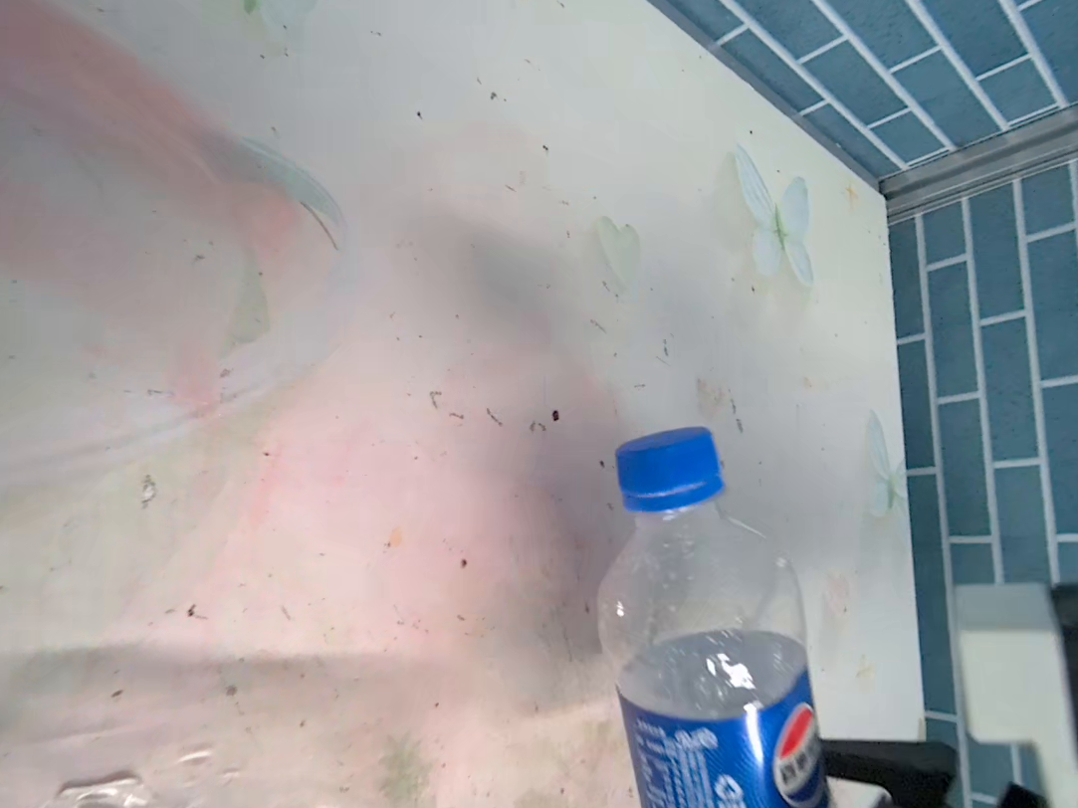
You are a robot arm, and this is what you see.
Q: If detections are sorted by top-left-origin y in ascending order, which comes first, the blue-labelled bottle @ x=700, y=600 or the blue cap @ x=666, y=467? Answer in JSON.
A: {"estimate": "the blue cap"}
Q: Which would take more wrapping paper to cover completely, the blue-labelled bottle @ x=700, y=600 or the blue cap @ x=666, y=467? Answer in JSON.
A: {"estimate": "the blue-labelled bottle"}
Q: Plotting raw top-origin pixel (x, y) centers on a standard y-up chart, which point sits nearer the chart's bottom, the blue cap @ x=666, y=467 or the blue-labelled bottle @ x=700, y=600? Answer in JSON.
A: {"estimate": "the blue cap"}
